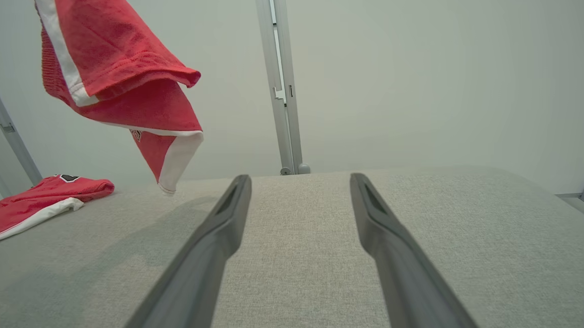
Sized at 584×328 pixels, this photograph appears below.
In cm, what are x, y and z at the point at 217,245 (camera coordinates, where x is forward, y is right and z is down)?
(7.7, -2.3, 2.5)

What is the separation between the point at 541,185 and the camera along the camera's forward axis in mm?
790

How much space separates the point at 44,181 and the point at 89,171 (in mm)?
393

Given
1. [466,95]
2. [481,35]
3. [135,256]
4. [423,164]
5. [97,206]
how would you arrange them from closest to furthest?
1. [135,256]
2. [97,206]
3. [481,35]
4. [466,95]
5. [423,164]

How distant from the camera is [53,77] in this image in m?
0.236

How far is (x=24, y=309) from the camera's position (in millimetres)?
265

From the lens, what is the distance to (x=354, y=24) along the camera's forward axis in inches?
25.98

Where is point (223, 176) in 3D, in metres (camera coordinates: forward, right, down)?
(0.883, -0.240, 0.043)

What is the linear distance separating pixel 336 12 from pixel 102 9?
0.592 metres

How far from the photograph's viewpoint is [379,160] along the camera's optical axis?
31.99 inches

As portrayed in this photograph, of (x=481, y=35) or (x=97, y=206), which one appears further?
(x=481, y=35)

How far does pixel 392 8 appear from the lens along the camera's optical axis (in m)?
0.635

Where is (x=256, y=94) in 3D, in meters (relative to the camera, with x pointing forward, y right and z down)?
(0.758, -0.106, -0.211)

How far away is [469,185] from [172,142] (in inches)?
17.48

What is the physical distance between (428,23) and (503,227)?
571 mm

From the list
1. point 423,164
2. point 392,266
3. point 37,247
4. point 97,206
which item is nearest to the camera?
point 392,266

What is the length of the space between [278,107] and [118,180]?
0.671 m

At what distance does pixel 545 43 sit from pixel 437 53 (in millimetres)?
280

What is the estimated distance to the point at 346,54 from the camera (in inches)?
27.26

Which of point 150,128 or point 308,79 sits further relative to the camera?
point 308,79

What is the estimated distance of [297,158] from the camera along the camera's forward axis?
0.841 meters

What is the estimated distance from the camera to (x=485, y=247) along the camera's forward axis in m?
0.277

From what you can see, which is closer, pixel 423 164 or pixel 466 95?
pixel 466 95
